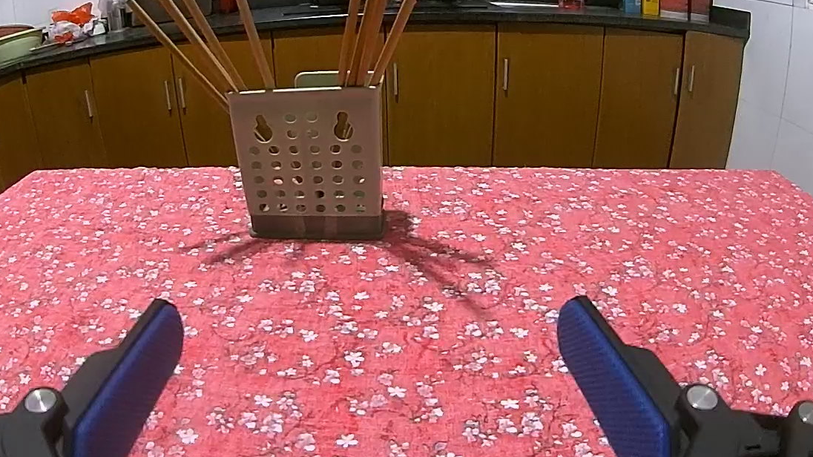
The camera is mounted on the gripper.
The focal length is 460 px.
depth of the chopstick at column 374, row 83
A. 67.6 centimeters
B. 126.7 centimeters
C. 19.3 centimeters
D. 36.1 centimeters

D

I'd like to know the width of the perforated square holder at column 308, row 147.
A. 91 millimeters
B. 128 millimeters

B

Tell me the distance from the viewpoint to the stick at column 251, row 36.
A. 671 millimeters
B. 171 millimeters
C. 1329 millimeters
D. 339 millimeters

D

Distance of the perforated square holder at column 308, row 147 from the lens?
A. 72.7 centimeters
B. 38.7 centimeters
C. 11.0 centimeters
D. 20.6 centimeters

B

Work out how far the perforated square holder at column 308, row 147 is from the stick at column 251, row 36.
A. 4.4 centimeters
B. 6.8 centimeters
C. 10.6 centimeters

C

